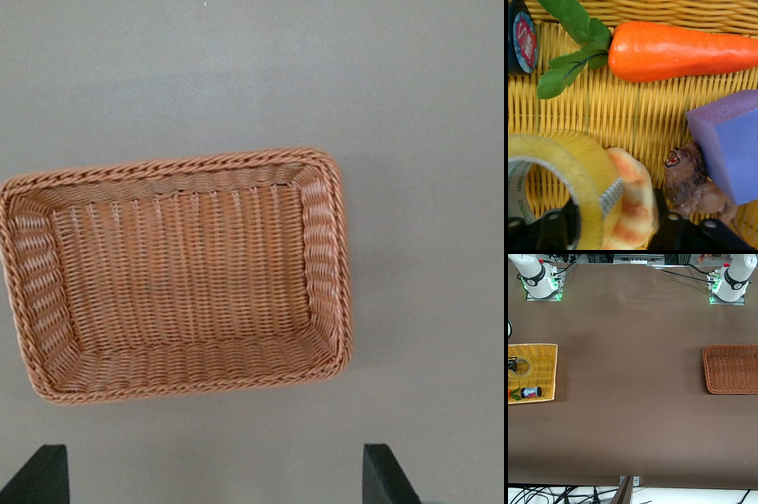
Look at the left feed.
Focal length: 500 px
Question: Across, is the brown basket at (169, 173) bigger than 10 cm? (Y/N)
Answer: Y

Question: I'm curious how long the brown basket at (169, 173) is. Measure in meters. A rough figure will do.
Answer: Roughly 0.35 m.

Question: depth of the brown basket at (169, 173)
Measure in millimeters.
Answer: It's about 485 mm away.

